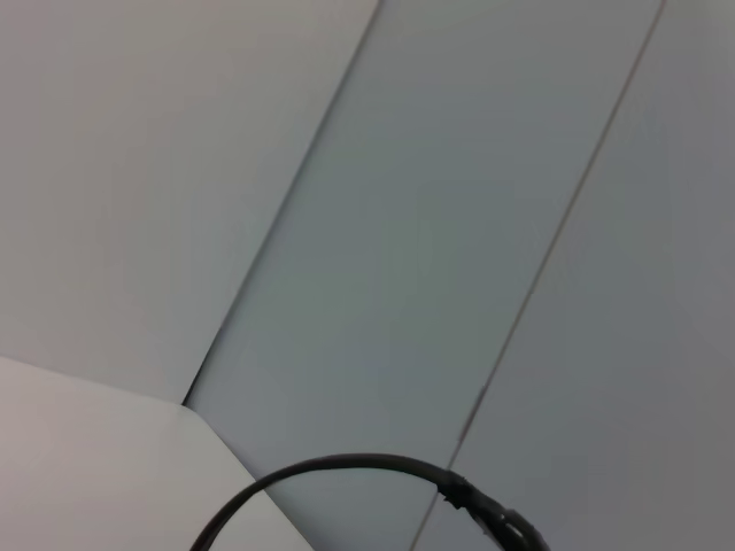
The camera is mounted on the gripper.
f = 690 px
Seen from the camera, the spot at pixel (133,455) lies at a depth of 641 millimetres.
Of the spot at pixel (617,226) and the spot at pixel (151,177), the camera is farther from the spot at pixel (151,177).
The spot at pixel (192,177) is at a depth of 791 millimetres.
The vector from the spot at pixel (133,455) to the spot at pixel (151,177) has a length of 300 millimetres.
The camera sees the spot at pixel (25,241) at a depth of 715 millimetres.
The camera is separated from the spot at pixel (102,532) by 488 millimetres.
